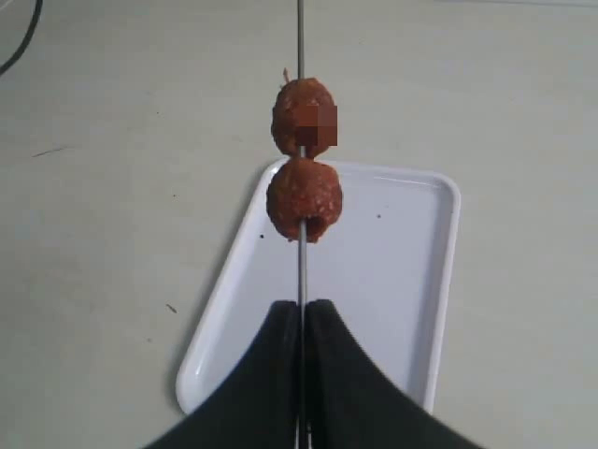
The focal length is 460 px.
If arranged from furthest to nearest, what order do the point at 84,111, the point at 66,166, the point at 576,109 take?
the point at 84,111 > the point at 66,166 > the point at 576,109

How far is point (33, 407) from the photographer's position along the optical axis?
38.6cm

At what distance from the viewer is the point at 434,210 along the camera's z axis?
16.39 inches

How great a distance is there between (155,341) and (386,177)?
258 mm

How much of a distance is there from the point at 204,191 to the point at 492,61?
0.346 m

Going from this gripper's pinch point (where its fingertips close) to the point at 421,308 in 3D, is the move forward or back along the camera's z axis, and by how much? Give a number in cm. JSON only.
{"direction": "forward", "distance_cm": 24.8}

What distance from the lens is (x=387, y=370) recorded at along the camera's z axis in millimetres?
346

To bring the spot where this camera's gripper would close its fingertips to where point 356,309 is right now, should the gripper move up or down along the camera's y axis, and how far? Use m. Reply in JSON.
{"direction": "down", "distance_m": 0.051}

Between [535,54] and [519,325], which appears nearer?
[519,325]

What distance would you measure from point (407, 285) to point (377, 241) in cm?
4.9

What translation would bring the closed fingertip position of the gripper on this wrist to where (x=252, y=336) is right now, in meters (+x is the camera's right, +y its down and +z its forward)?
(-0.039, 0.074, 0.262)

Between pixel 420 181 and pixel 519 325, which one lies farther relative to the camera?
pixel 420 181

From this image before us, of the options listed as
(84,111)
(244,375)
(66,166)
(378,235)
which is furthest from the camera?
(84,111)

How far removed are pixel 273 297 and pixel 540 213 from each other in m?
0.240

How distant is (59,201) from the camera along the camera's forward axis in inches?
20.50

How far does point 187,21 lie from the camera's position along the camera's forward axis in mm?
681

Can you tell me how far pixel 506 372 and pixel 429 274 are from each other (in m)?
0.090

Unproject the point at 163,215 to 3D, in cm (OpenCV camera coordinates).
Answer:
(-13.9, 1.0, 47.9)

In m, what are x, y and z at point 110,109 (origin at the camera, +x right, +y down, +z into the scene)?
(-0.241, -0.124, 0.598)

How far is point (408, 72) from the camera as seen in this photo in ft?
1.737

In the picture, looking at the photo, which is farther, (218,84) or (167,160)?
(218,84)

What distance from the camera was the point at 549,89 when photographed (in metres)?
0.473

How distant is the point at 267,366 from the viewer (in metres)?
0.084

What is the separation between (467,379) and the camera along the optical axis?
13.12 inches

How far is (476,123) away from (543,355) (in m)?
0.233

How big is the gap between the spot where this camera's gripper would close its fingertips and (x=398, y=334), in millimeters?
260

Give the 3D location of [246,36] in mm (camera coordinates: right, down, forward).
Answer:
(-71, -231, 632)
